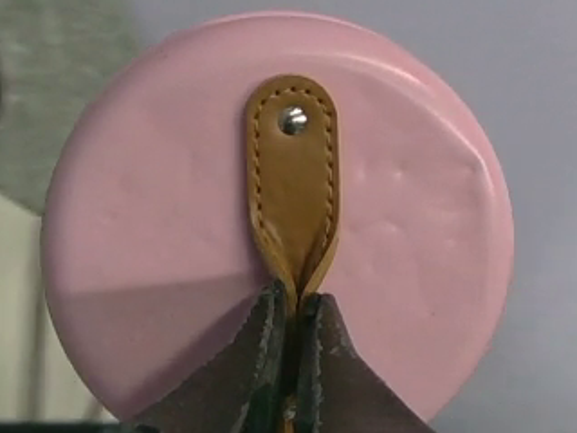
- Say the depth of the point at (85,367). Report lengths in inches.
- Around 6.3 inches
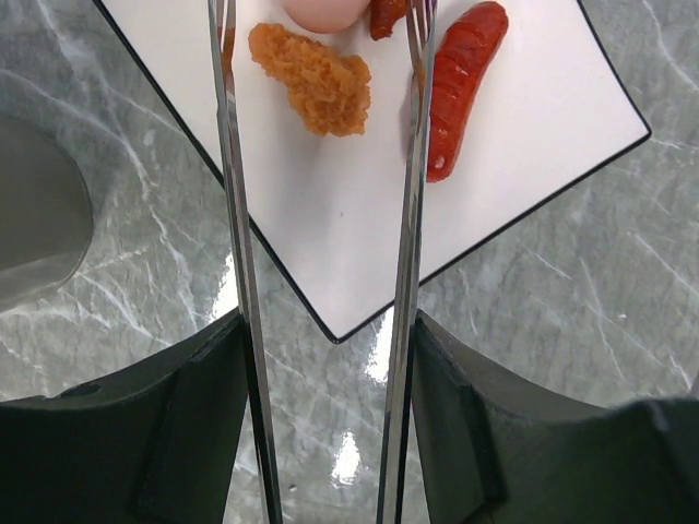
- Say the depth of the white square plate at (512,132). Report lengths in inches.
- Around 9.4 inches
